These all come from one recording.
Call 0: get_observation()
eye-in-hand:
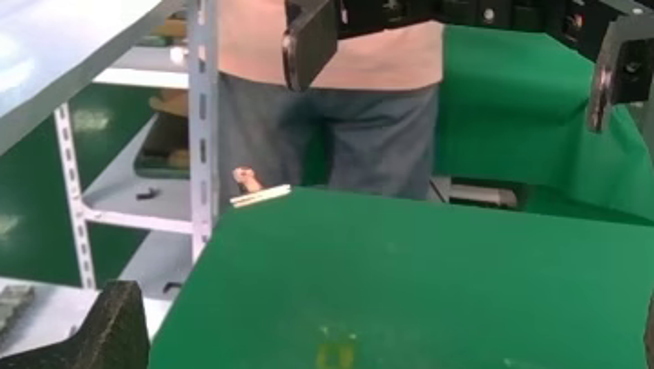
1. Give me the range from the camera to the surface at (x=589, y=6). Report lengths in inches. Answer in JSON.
{"value_in": 11.2}
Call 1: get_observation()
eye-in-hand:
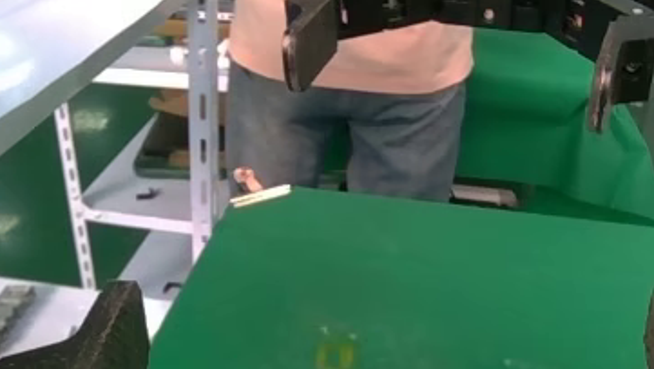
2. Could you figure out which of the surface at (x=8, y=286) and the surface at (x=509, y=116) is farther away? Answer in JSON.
{"value": "surface at (x=509, y=116)"}
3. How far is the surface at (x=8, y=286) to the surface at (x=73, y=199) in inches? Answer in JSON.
{"value_in": 36.2}
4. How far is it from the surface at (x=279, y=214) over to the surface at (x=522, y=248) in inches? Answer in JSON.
{"value_in": 10.7}
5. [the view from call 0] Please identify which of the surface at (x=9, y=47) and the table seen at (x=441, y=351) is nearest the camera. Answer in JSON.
{"value": "surface at (x=9, y=47)"}
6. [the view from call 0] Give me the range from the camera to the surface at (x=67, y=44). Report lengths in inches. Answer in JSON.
{"value_in": 20.7}
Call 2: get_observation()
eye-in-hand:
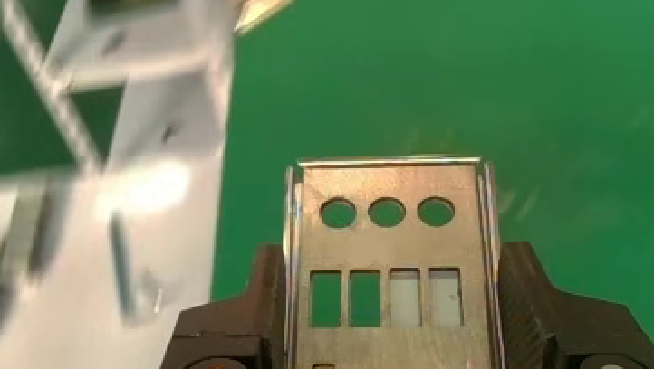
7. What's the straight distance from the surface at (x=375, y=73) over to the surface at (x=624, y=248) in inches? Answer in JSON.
{"value_in": 9.3}
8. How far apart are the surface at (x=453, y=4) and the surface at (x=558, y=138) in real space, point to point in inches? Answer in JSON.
{"value_in": 7.0}
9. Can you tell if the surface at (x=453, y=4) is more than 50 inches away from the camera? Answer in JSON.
{"value": false}
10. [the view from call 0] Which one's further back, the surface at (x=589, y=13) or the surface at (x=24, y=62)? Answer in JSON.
{"value": "surface at (x=24, y=62)"}
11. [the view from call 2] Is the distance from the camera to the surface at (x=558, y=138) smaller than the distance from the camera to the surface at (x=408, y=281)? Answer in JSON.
{"value": false}
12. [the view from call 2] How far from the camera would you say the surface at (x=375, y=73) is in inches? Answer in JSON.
{"value_in": 24.1}
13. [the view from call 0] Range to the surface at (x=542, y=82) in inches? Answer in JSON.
{"value_in": 53.8}
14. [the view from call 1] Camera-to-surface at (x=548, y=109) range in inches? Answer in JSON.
{"value_in": 54.4}
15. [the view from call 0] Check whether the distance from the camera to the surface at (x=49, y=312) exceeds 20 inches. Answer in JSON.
{"value": true}
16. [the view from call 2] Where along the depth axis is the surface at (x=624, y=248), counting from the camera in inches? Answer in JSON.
{"value_in": 18.5}
